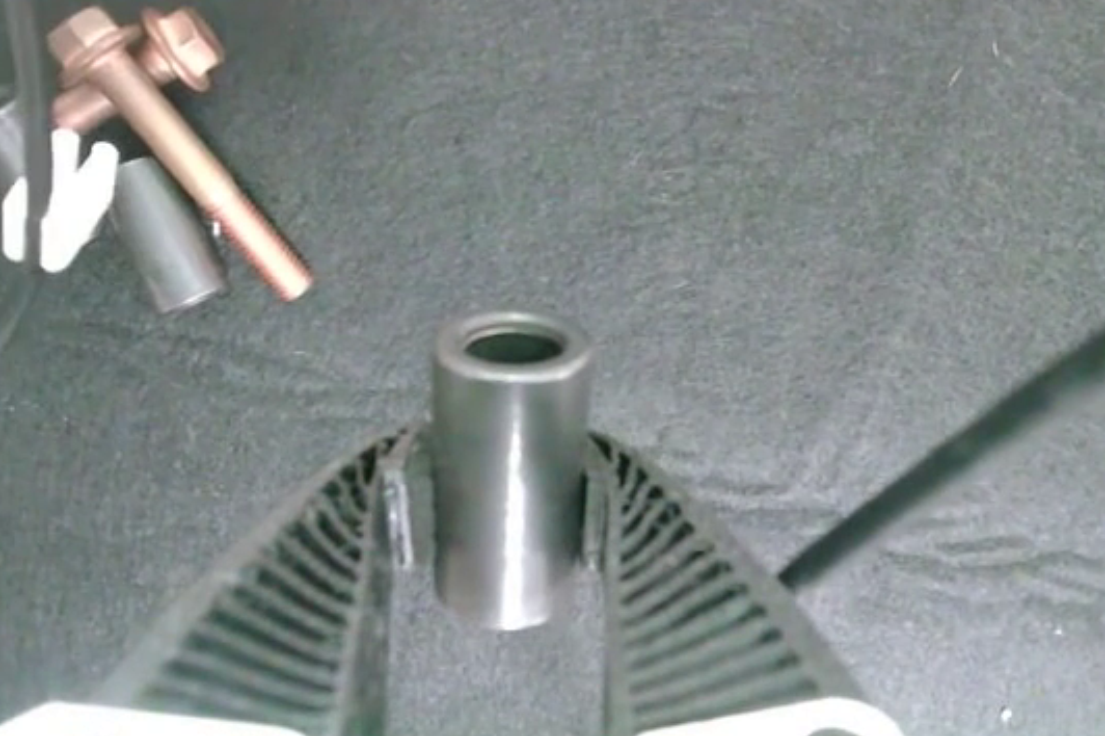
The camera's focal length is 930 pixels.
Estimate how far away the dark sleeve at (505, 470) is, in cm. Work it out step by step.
Actual span: about 1.8 cm
Edges: (434, 467), (582, 475)
Apparent span = sqrt((582 - 434)^2 + (475 - 467)^2) = 148 px
Depth = focal length * actual span / apparent span = 930 * 1.8 / 148 = 11.3 cm
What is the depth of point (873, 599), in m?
0.246
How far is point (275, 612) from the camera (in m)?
0.092
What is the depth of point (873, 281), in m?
0.237
